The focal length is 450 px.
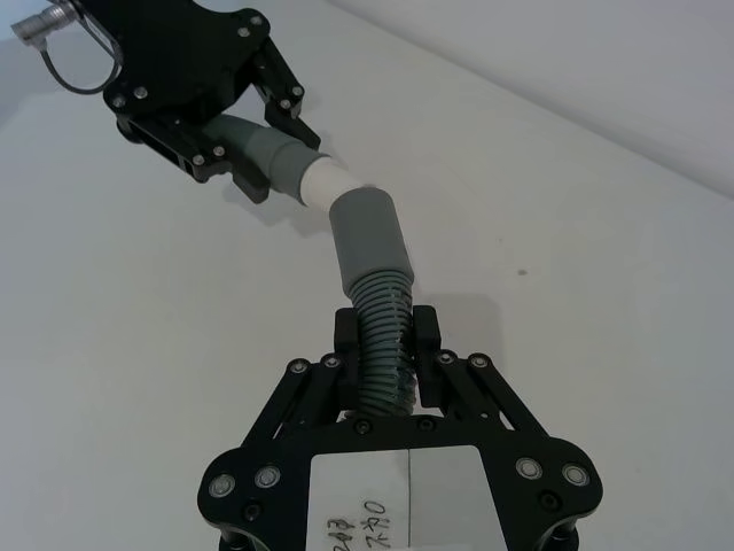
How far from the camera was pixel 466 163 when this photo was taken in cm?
33.8

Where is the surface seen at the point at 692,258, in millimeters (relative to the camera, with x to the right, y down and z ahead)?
(196, -10, 271)

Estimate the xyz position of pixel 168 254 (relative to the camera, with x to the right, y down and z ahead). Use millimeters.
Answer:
(-140, -15, 313)

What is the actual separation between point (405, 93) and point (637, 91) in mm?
181

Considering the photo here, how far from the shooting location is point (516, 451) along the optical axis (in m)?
0.109

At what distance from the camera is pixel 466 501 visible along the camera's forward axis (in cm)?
9.8

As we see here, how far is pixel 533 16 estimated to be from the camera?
1.143 ft

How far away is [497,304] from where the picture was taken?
26.6 cm

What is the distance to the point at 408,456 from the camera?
0.352 feet

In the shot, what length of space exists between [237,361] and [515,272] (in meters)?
0.175

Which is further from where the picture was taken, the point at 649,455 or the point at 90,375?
the point at 90,375

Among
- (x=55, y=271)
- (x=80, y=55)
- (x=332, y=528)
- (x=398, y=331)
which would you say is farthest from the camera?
(x=80, y=55)

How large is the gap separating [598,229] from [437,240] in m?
0.104

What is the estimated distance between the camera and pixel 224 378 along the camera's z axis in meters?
0.255

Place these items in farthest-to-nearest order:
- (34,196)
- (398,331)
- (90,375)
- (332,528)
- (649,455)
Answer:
(34,196) → (90,375) → (649,455) → (398,331) → (332,528)

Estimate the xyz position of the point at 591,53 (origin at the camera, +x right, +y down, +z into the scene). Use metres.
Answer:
(0.167, -0.167, 0.335)

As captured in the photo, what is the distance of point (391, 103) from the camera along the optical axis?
0.390 m

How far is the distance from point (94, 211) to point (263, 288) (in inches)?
6.50

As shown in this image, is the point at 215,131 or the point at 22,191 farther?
the point at 22,191

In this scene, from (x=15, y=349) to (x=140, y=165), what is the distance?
0.168 metres

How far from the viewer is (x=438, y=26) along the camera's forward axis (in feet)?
1.368

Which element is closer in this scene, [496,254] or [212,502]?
[212,502]

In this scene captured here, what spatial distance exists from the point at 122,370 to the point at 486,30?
38.3 centimetres
